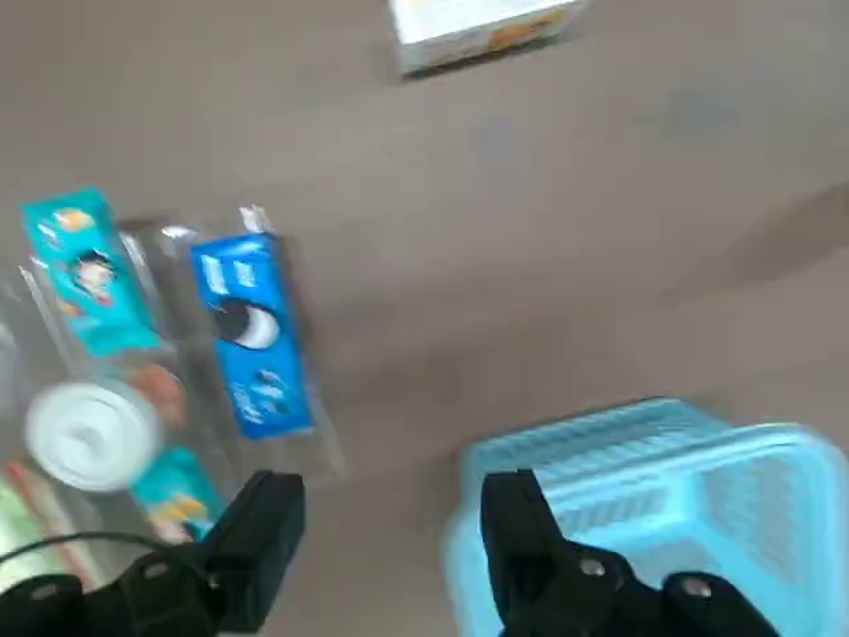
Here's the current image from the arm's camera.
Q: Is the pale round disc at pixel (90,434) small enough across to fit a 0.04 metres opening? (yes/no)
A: No
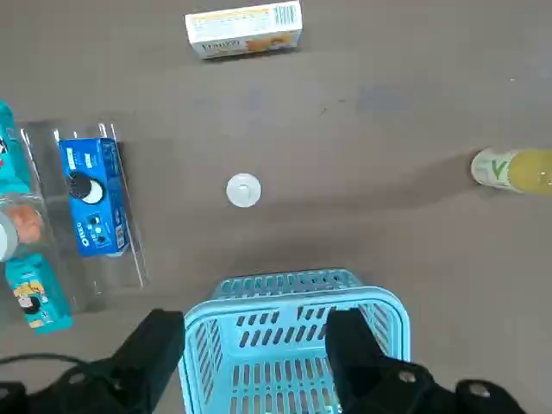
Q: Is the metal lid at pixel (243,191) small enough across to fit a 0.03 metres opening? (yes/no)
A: No
